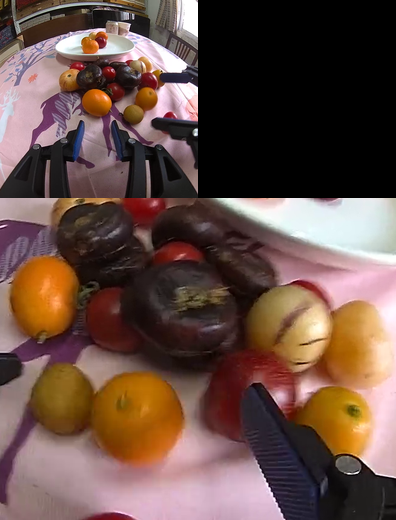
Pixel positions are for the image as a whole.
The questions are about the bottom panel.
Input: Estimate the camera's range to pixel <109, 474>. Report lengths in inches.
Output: 5.7 in from the camera.
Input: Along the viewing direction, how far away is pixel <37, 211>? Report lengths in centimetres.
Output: 22.9 cm.
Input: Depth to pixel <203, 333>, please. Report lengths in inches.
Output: Maybe 5.7 in.
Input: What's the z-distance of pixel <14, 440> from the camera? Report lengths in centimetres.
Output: 14.4 cm or so.
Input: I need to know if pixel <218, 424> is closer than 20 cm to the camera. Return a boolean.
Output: True
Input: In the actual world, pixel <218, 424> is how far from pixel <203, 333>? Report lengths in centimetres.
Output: Around 3.7 cm.
